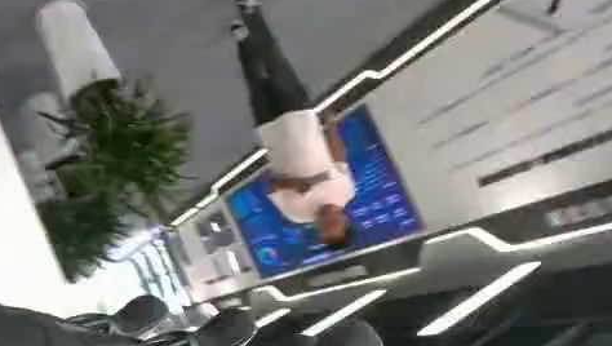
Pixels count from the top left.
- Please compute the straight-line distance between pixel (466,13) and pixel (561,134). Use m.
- Roughly 1.25m.
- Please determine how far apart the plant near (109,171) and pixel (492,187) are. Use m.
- Just about 3.65m.
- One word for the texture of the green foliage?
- Spiky
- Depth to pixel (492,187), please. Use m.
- Its depth is about 5.12m.
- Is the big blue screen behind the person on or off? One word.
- On
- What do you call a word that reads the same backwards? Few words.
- A palindrome
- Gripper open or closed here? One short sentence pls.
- Can't tell, no gripper fingers are clearly visible.
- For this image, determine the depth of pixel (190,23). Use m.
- Estimated at 3.23m.
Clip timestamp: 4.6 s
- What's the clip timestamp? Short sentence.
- The clip timestamp is 4.6 s.
